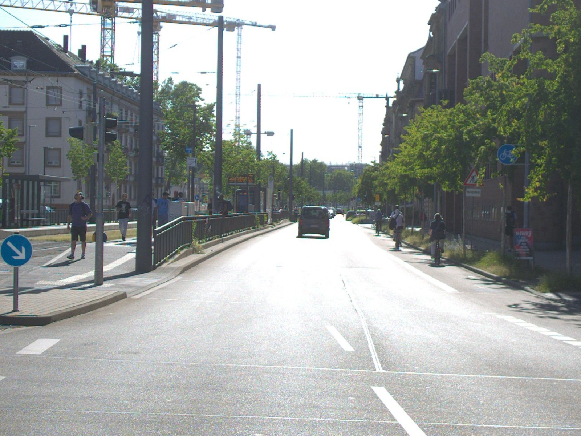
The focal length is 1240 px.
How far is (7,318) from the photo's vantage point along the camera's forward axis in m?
16.4

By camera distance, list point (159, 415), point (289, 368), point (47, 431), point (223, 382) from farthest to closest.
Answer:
point (289, 368), point (223, 382), point (159, 415), point (47, 431)

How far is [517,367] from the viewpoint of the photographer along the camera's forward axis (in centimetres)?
1398

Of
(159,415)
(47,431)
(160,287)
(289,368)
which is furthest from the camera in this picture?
(160,287)

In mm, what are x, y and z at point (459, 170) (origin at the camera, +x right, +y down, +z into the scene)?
(6642, -1839, 48896)

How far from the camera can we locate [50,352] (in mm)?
13824

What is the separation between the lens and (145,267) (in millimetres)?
32090

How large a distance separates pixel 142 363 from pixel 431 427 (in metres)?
4.74

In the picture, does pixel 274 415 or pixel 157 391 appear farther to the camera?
pixel 157 391

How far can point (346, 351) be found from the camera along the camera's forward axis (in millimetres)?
15033

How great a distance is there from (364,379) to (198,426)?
11.6 ft

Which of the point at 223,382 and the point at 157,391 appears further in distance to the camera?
the point at 223,382

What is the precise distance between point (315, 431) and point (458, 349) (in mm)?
6562

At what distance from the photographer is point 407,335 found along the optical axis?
1741 centimetres

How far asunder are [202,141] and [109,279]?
17047 millimetres

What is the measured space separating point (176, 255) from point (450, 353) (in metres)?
17.1

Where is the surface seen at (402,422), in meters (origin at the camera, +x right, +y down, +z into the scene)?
(0.87, 1.58, 9.72)

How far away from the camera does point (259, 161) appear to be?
68.9 m

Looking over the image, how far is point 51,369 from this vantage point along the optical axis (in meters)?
12.5

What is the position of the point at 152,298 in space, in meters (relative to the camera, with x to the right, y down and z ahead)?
(-2.51, 1.45, 22.64)

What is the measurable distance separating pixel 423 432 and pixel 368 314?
38.2ft

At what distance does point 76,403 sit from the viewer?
10318mm

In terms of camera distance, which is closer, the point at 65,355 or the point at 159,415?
the point at 159,415
